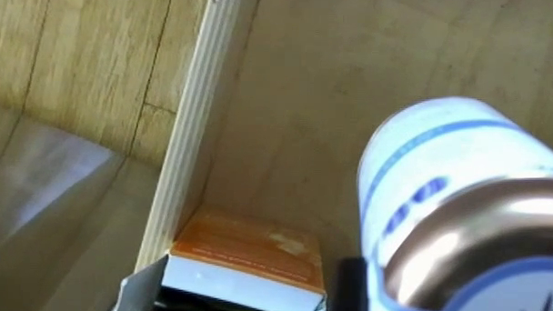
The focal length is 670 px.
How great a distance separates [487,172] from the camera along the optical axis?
0.436 feet

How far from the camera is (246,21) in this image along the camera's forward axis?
325 mm

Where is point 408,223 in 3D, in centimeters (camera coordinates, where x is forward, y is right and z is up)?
(13.1, 2.6, -1.3)

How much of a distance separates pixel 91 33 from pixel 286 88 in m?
0.596

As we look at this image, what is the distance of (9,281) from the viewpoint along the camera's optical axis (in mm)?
422

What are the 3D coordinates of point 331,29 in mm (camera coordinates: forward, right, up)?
(361, 30, 66)

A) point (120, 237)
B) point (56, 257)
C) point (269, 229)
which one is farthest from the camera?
point (120, 237)

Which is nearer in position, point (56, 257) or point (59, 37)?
point (56, 257)

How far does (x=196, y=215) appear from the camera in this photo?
346mm

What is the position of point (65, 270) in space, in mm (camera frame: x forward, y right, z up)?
(467, -139, -78)

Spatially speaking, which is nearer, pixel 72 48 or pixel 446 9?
pixel 446 9

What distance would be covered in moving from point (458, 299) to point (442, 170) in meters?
0.035

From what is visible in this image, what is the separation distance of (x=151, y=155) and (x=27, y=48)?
0.195 meters

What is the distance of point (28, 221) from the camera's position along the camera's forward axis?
0.535m

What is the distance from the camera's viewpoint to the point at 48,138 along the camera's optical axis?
2.690 ft

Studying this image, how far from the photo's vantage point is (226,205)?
0.375m

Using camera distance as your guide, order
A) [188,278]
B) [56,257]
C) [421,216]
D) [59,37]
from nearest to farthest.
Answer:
[421,216], [188,278], [56,257], [59,37]

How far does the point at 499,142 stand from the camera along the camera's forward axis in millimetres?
154

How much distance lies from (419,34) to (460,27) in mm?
23

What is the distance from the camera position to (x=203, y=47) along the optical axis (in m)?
0.279

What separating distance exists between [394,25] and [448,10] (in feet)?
0.100

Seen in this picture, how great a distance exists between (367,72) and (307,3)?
0.155ft
